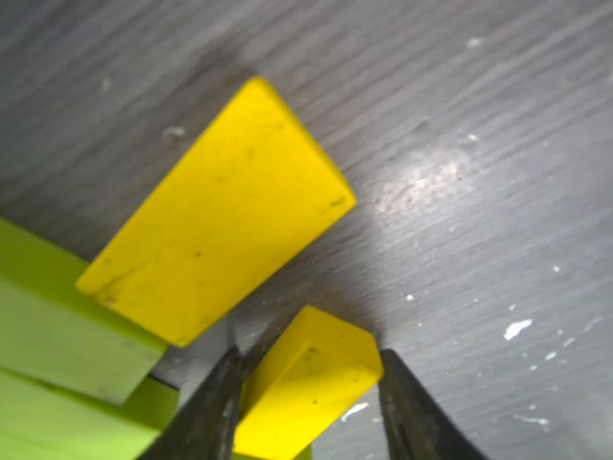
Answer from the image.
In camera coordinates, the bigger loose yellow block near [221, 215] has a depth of 5.1 centimeters.
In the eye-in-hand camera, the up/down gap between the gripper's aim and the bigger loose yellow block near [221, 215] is 6.6 centimeters up.
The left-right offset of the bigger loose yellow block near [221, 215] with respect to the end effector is 1.7 centimeters to the left.
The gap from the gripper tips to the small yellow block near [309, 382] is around 1.9 centimeters.
